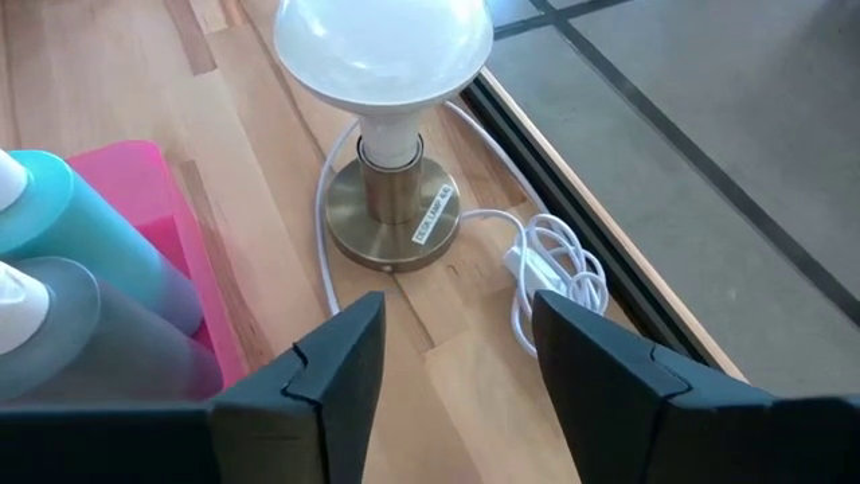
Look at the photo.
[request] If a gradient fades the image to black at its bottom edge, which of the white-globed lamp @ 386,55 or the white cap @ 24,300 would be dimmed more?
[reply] the white cap
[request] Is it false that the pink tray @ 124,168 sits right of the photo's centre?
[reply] yes
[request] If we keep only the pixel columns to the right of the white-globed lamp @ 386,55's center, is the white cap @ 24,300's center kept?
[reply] no
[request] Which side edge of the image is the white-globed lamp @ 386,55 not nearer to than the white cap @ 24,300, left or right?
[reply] left
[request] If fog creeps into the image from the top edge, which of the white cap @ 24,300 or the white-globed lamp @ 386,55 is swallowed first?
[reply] the white-globed lamp
